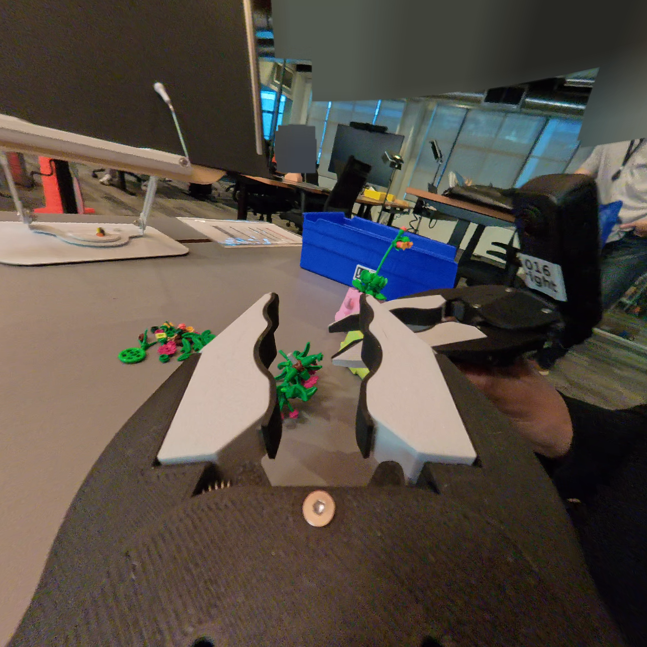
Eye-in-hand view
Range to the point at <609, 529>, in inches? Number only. 6.8
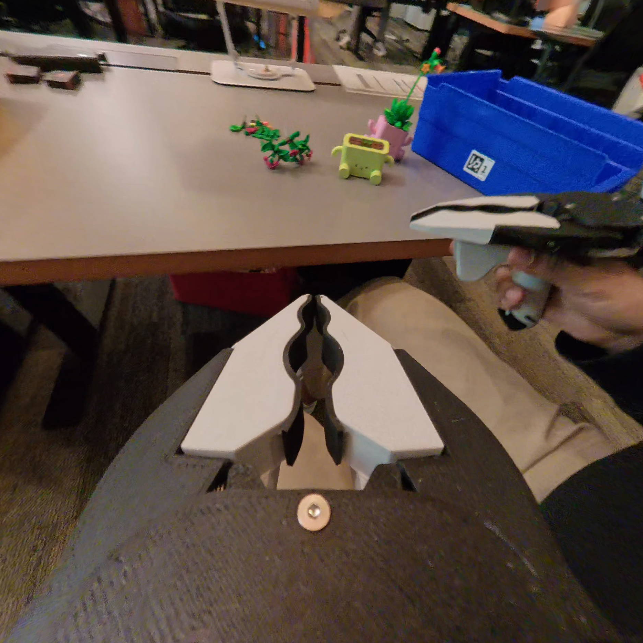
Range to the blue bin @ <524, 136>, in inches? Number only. 14.4
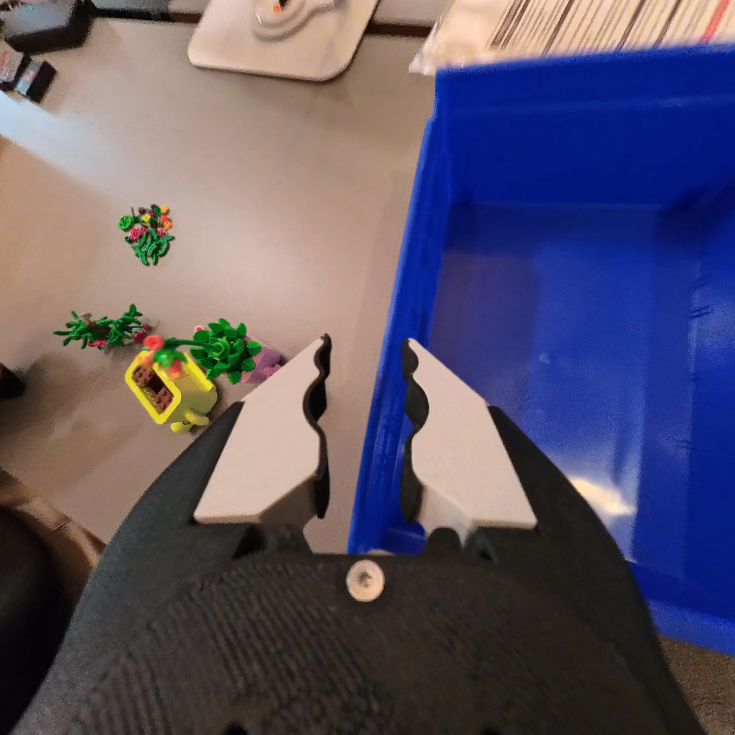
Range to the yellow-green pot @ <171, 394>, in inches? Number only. 10.2
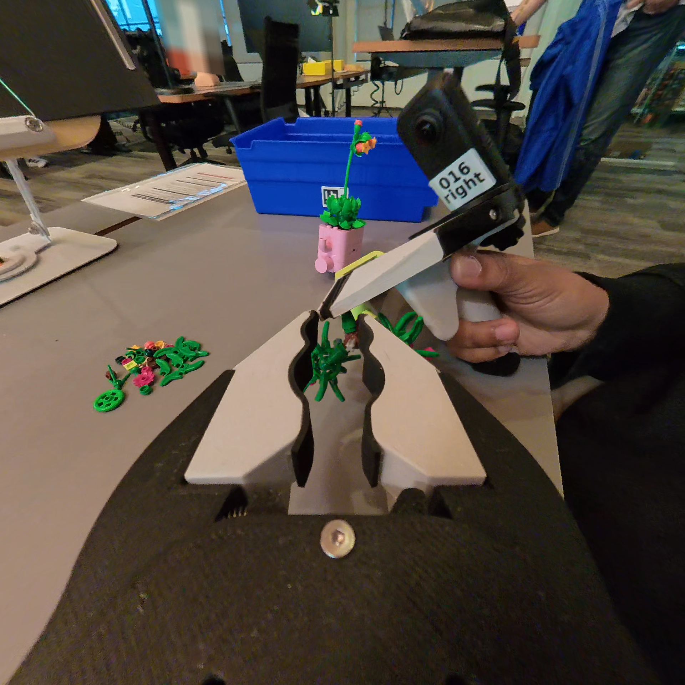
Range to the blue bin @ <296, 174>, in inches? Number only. 16.3
